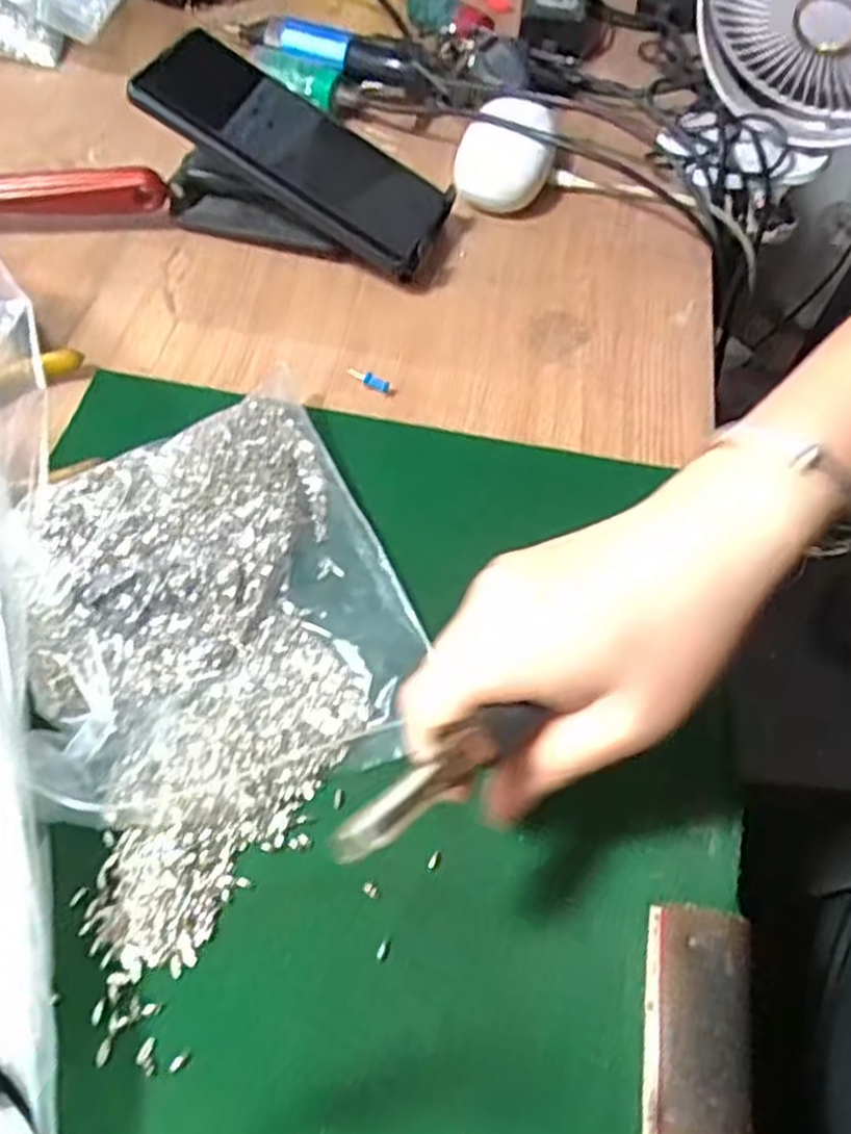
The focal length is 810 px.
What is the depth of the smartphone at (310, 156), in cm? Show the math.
Edge pixels: (145, 65), (432, 249)
True size parallel to the image plane: about 18.6 cm
Size in pixels = sqrt((432 - 145)^2 + (249 - 65)^2) = 341 px
Depth = focal length * true size / size in pixels = 810 * 18.6 / 341 = 44.2 cm
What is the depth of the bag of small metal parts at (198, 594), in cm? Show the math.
Edge pixels: (210, 415), (210, 813)
True size parallel to the image plane: about 15.8 cm
Size in pixels = 813 - 415 = 398 px
Depth = focal length * true size / size in pixels = 810 * 15.8 / 398 = 32.2 cm
